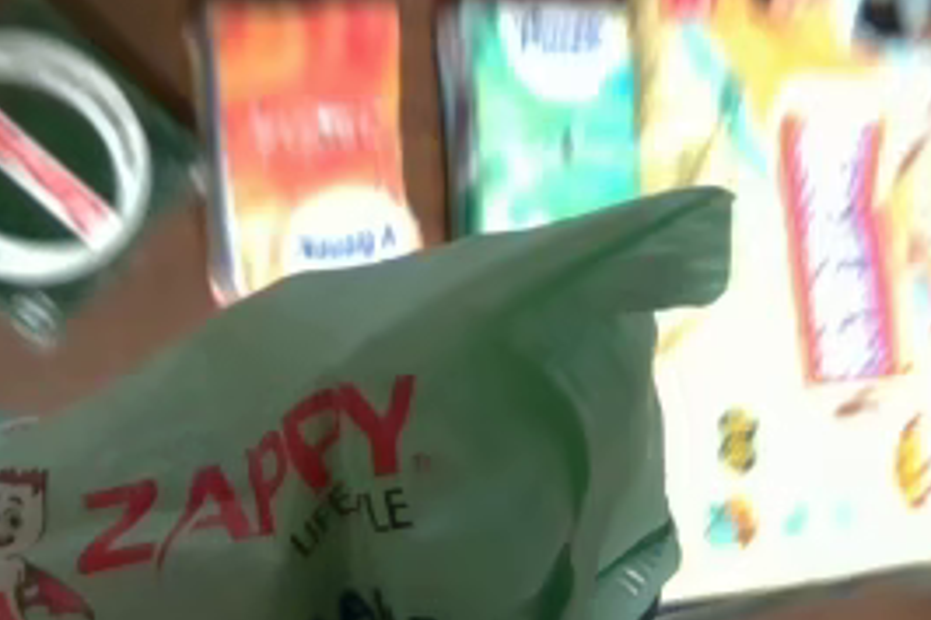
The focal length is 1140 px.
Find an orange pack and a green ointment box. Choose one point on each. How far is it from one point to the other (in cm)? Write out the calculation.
Orange pack: pixel (295, 54), depth ≈ 28.1 cm
Green ointment box: pixel (22, 159), depth ≈ 26.0 cm
Difference across the image ≈ 6.7 cm
Depth difference = 28.1 - 26.0 = 2.1 cm
Straight-line distance = √(difference across the image² + depth difference²) = √(6.7² + 2.1²) = 7.0 cm
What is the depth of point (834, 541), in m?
0.34
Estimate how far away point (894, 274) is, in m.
0.34
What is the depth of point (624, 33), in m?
0.32
